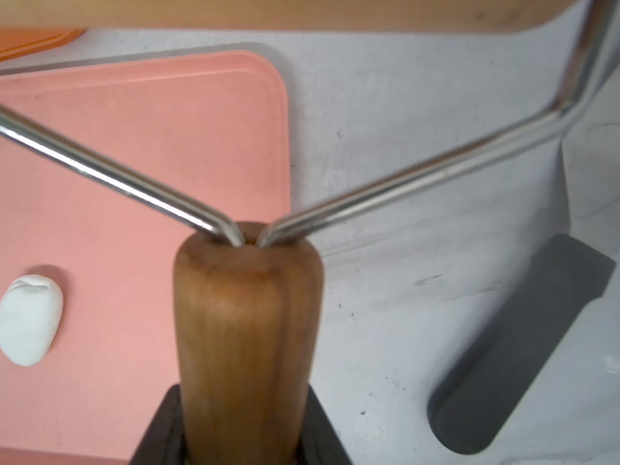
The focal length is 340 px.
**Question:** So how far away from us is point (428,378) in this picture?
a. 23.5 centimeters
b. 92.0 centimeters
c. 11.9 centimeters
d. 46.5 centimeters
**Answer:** a.

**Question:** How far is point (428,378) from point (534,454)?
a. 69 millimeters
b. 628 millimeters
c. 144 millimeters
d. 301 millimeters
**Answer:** a.

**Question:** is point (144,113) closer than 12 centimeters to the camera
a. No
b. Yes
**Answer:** a.

